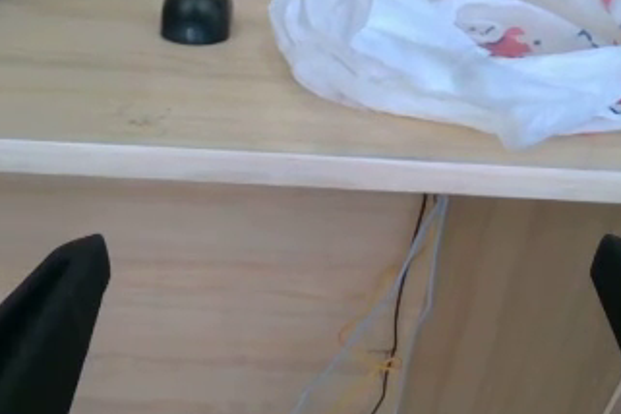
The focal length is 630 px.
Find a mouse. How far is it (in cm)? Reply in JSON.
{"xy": [196, 26], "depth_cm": 44.0}
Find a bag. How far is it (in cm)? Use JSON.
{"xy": [513, 28], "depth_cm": 44.0}
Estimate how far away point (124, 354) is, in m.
1.02
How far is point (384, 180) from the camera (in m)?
0.33
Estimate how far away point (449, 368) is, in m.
0.80
